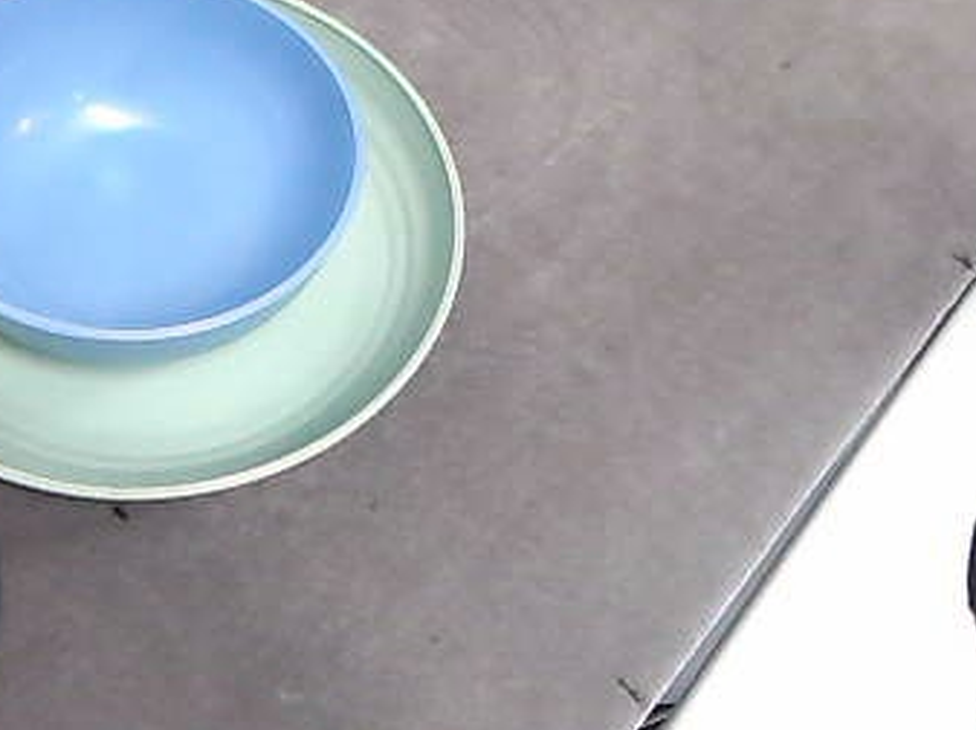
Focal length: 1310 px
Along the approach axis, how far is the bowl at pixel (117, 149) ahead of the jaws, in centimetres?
Around 31.6cm forward.
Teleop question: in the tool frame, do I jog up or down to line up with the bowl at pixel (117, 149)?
Move down.
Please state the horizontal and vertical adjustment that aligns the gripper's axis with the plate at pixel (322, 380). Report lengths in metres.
Shift 0.053m left and 0.118m down.
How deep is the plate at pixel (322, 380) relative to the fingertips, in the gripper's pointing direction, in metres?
0.269m from the fingertips.
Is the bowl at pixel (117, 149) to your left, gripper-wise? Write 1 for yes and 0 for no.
1
